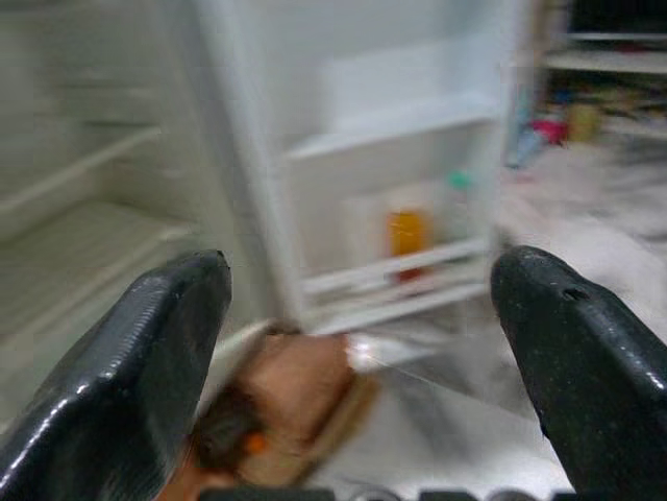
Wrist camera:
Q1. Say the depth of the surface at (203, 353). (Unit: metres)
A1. 0.086 m

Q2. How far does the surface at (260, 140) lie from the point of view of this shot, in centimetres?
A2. 52.8 cm

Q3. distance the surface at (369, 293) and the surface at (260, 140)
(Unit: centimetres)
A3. 34.7 cm

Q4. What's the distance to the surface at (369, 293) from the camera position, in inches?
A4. 29.7 in

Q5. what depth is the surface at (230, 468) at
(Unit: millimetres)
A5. 862 mm

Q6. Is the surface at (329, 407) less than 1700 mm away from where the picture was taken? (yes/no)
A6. yes

